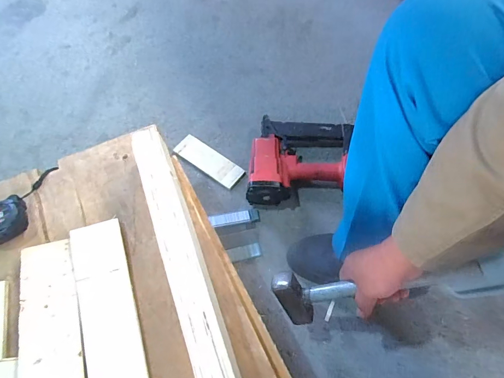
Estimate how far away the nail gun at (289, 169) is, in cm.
77.2
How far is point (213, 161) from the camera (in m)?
0.803
